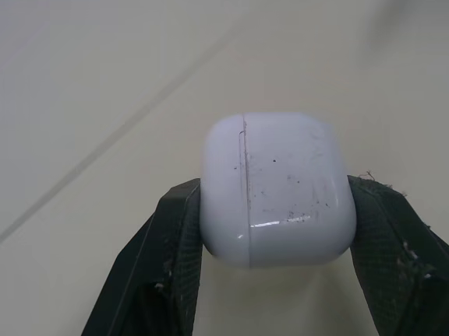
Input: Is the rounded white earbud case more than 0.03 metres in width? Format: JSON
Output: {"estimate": true}
